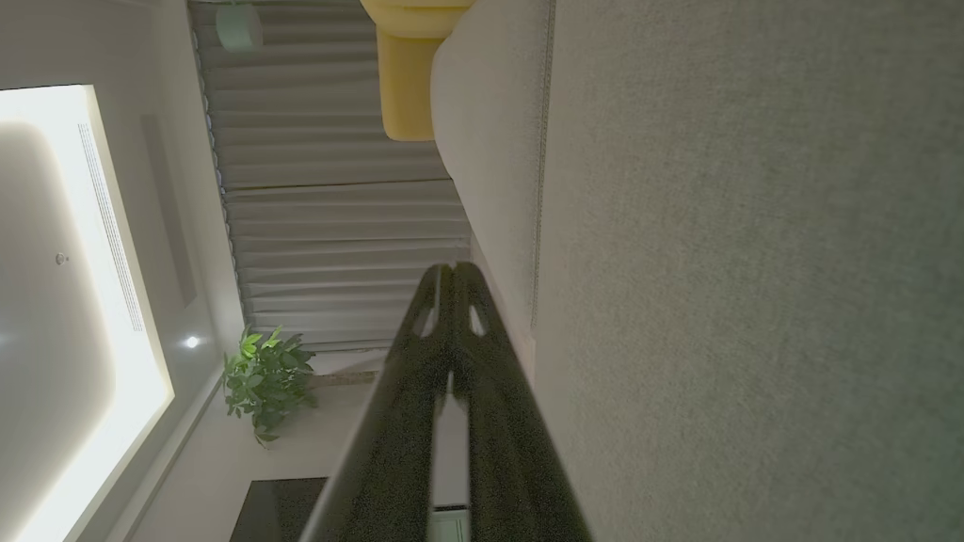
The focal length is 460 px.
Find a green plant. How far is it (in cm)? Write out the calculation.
Location: (268, 376)
Opposite edges: (227, 413), (302, 348)
Span in pixels = √((302 − 227)² + (413 − 348)²) = 99 px
Real span ≈ 72.6 cm
Distance = focal length × real span ÷ span in pixels = 460 × 72.6 ÷ 99 = 337.3 cm
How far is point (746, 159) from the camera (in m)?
0.153
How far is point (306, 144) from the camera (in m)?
3.710
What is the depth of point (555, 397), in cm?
35.7
